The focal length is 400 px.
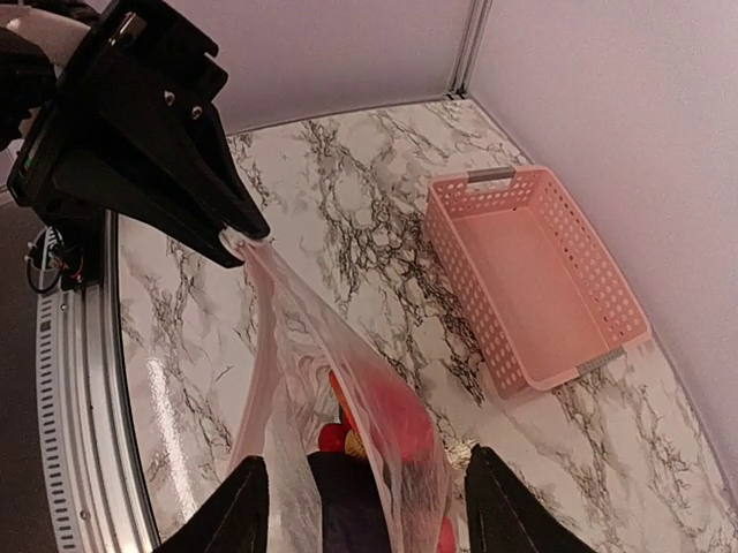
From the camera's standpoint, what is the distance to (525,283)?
1.701 ft

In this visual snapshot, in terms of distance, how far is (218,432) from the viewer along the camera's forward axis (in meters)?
0.39

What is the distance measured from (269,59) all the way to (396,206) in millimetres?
361

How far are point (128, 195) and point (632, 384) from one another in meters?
0.59

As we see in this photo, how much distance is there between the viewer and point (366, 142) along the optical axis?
65.5 centimetres

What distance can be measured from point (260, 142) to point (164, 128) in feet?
1.84

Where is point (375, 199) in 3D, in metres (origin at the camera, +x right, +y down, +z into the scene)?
(0.024, -0.108, 0.581)

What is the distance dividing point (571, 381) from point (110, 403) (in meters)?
0.56

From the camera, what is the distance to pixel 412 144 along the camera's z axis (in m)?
0.66

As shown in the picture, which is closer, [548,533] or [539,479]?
[548,533]

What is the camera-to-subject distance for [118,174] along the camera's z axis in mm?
117

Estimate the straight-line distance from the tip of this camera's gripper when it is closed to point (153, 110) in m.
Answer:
0.13

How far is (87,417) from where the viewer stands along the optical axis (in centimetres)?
36.9

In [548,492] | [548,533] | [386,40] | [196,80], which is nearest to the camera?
[548,533]

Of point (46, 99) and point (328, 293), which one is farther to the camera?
point (328, 293)

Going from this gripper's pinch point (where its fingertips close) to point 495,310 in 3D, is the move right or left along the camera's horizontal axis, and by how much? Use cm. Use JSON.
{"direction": "right", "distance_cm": 14.1}

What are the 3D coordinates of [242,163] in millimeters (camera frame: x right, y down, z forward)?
(-188, -178, 606)

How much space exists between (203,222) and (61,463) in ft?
1.39

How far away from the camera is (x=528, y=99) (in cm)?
64.7

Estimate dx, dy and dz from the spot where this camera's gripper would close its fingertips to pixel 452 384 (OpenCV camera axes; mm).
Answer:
(106, 76, 344)

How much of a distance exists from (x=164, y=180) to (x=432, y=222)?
421mm

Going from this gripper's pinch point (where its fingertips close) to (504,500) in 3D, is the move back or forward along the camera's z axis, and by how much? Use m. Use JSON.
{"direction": "back", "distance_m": 0.026}

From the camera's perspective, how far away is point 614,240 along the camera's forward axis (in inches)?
21.87

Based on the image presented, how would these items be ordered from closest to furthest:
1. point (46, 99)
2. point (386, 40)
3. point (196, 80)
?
point (46, 99), point (196, 80), point (386, 40)

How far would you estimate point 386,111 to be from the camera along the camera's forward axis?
713 millimetres

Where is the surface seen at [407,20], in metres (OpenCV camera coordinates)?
(0.093, -0.488, 0.657)

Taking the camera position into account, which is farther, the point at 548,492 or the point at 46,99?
the point at 548,492
